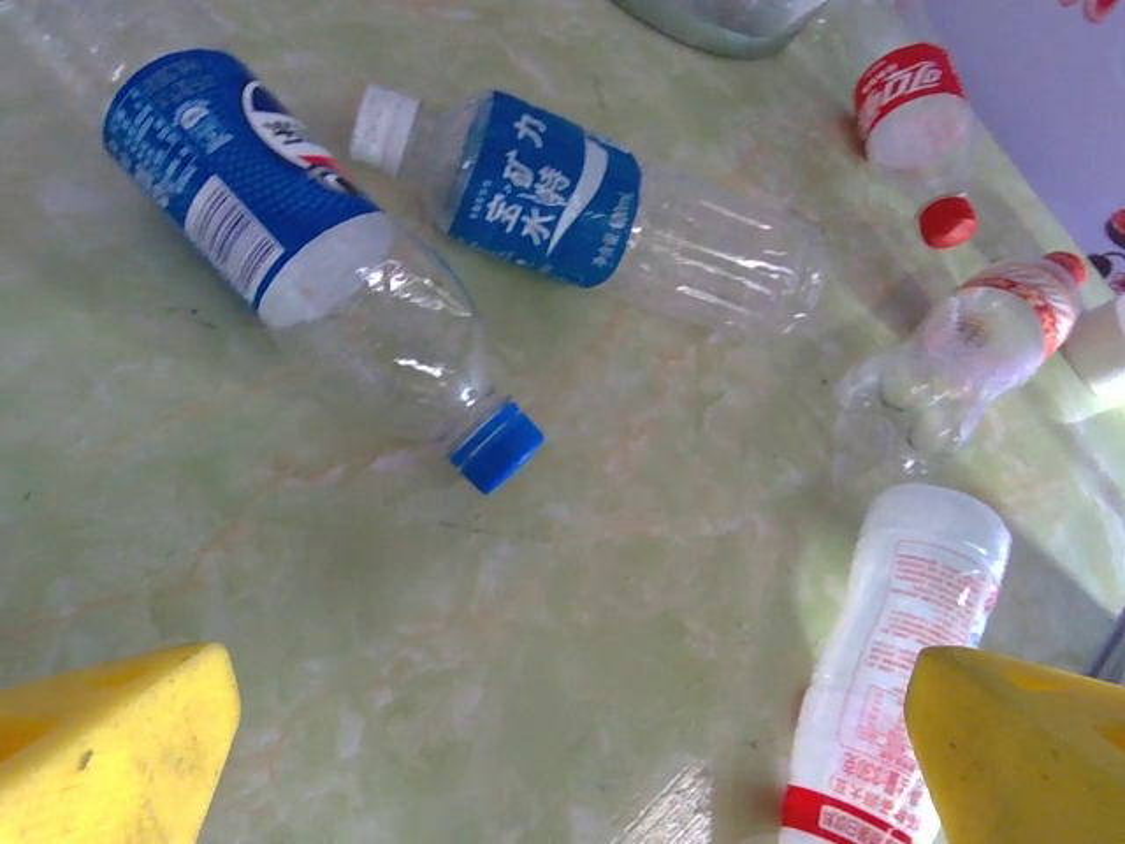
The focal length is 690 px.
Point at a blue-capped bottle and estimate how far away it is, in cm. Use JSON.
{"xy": [370, 312], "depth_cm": 22.0}
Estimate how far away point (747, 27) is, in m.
0.44
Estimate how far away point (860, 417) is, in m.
0.33
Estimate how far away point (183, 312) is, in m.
0.25
